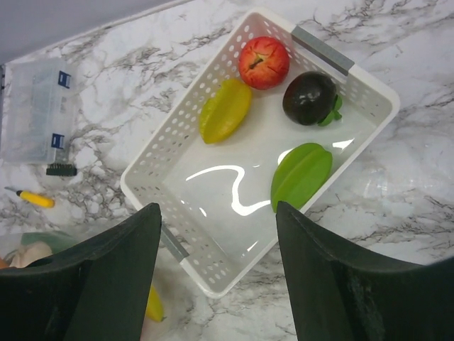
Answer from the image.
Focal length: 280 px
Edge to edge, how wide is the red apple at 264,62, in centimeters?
Looks like 6.3 centimeters.
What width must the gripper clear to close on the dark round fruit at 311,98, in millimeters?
59 millimeters
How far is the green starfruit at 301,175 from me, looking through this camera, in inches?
About 12.9 inches.
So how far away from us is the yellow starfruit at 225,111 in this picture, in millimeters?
379 millimeters, roughly.
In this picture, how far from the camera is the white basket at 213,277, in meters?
Looks like 0.343 meters.
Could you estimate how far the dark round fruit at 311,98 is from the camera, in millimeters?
About 317 millimeters.
